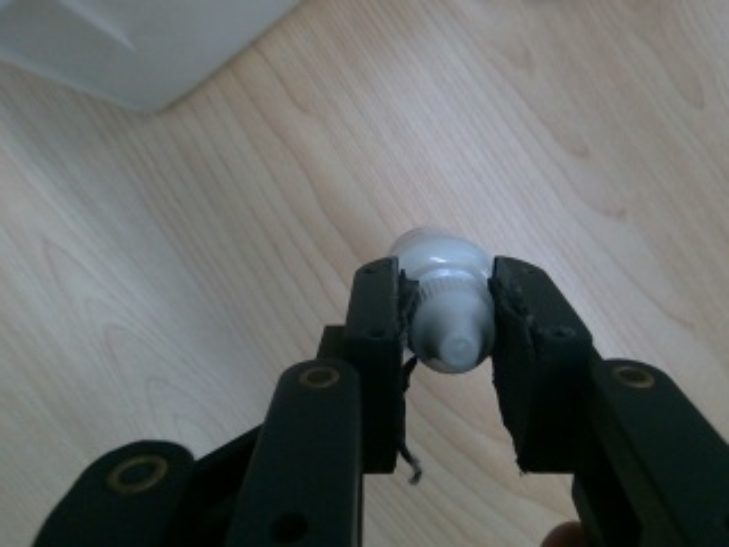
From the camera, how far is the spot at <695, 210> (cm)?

21.6

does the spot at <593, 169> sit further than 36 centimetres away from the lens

no

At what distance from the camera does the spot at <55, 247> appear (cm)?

23.0

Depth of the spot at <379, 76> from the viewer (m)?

0.217

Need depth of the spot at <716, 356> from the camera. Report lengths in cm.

22.3

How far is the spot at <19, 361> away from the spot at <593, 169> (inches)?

10.8

